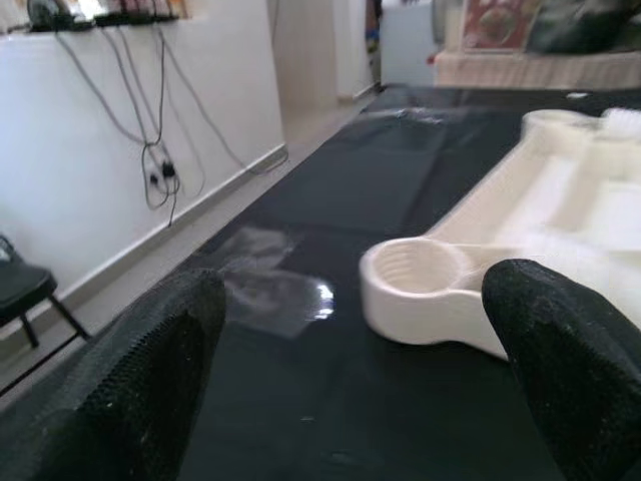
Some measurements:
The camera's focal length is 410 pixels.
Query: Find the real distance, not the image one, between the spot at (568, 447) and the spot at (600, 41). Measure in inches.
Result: About 46.0 inches.
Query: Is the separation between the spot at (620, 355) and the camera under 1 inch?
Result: No.
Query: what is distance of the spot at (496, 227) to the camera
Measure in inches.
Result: About 11.2 inches.
